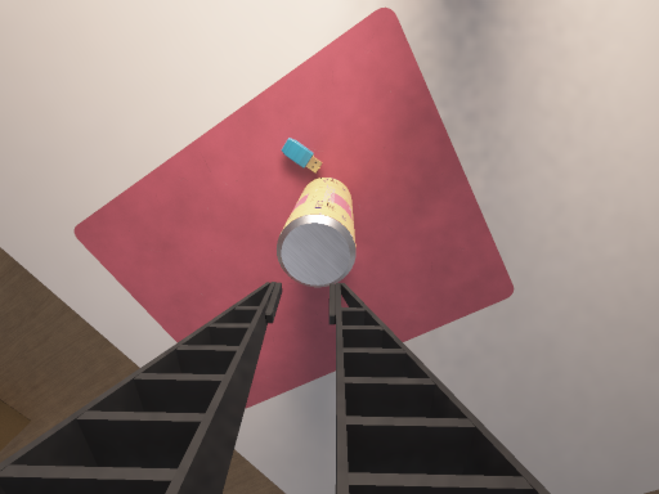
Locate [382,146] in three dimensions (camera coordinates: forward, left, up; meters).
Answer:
(0.301, -0.052, 0.098)

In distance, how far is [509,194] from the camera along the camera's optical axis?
0.314 m

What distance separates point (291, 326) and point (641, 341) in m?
0.428

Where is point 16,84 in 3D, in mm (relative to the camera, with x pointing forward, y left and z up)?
(294, 297, 154)

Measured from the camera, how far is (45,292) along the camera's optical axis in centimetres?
128.3

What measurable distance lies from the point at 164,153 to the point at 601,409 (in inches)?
24.98

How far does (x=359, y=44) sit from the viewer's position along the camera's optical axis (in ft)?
0.881

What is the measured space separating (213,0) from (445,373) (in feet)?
1.563

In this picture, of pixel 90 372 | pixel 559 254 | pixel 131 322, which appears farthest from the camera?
pixel 90 372

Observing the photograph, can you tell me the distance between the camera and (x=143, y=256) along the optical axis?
0.361m

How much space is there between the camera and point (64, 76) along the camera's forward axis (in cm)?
28.9

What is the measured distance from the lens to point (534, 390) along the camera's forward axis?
1.359 feet

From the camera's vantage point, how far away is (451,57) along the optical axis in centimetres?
26.9

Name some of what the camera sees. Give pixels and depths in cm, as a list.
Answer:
- plug [300, 155]: 29.8 cm
- can [319, 236]: 19.7 cm

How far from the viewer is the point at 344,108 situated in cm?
28.9

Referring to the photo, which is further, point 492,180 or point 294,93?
point 492,180

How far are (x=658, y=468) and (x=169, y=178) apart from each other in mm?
787

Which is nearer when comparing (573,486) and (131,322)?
(131,322)
